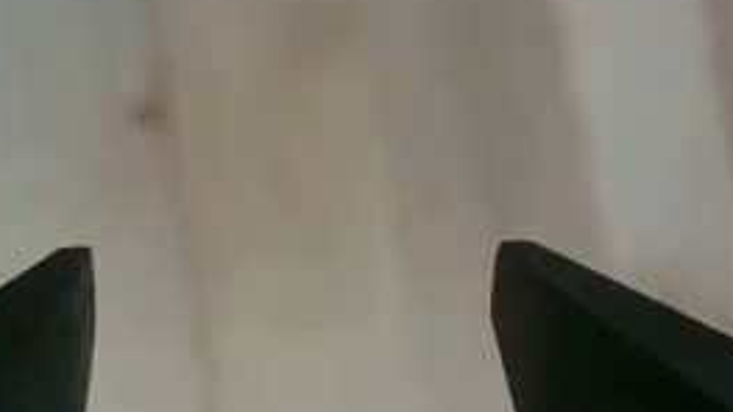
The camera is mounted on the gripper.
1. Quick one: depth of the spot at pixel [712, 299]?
Around 214 mm.
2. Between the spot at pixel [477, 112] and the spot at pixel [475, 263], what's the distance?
Roughly 33 mm in a straight line.
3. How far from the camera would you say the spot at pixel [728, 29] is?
About 207 mm.
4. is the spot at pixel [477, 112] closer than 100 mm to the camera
no
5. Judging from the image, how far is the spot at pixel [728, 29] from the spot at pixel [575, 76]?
Best guess: 35 mm.
